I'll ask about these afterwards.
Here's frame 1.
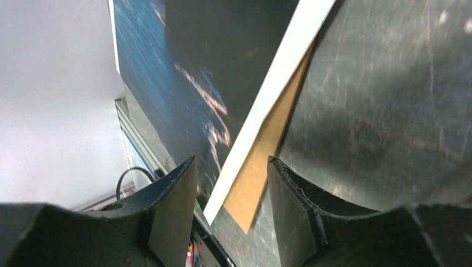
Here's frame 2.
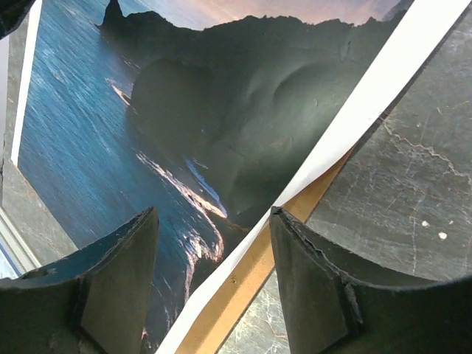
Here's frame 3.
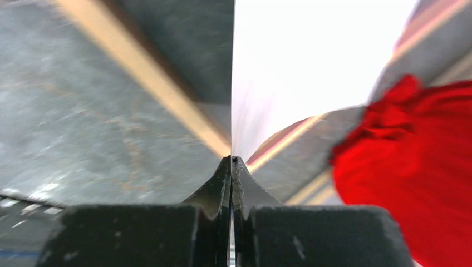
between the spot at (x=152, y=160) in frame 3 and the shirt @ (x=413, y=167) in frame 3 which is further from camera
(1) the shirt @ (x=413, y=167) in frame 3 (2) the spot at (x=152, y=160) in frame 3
(1)
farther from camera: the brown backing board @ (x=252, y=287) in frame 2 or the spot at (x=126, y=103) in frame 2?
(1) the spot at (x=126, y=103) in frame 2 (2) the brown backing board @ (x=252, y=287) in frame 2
(1)
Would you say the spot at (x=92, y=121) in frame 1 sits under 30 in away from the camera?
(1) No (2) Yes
(2)
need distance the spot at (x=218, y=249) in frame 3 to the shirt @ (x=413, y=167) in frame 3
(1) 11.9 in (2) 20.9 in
(2)
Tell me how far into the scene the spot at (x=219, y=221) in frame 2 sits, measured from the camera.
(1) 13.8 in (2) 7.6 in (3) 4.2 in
(2)
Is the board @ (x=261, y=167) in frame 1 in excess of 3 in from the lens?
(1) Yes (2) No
(1)
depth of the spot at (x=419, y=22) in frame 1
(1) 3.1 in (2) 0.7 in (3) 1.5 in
(1)
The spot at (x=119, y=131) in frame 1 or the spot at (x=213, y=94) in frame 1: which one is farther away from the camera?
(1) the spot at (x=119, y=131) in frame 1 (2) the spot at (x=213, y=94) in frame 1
(1)
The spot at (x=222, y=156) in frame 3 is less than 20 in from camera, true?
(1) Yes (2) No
(1)
